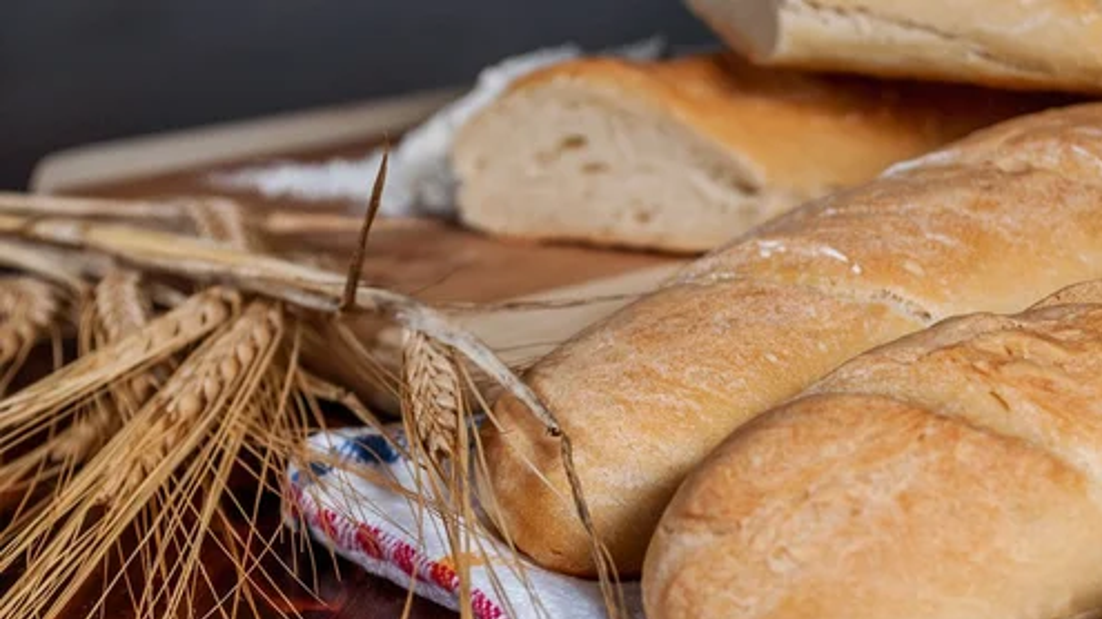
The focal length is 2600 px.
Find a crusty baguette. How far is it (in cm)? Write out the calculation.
Location: (693, 145)
Edge pixels: (457, 172), (1049, 101)
Span in the image = √((1049 − 457)² + (172 − 101)²) = 596 px
Real span ≈ 18.1 cm
Distance = focal length × real span / span in the image = 2600 × 18.1 / 596 = 79.0 cm
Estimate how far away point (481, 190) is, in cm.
83.1
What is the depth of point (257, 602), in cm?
59.5
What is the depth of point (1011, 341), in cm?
54.6
